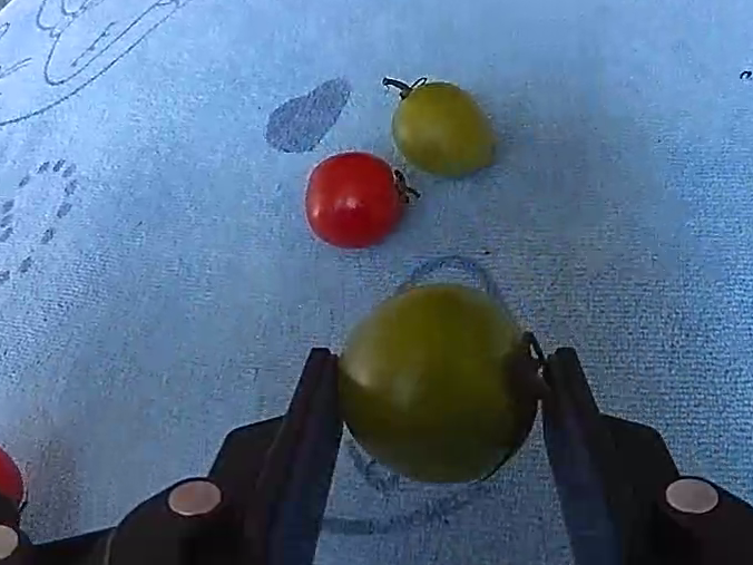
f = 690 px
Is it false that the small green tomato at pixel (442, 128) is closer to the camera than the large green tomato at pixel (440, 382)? Yes.
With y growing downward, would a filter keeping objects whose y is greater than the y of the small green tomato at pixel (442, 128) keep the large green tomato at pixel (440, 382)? Yes.
